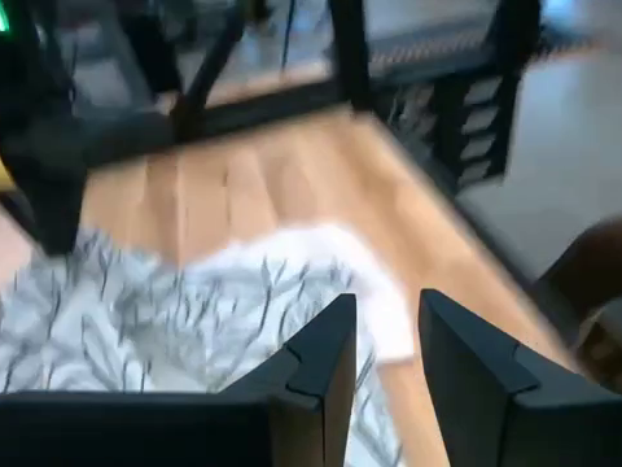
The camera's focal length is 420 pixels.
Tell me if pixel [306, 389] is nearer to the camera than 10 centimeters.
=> yes
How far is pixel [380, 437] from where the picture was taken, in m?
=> It's roughly 0.222 meters from the lens.
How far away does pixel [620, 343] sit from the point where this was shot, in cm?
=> 18.6 centimeters, roughly.
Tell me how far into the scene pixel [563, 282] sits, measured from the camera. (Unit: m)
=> The camera is 0.625 meters from pixel [563, 282].
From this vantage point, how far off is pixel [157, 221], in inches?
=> Roughly 16.5 inches from the viewpoint.
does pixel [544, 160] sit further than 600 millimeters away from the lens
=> yes
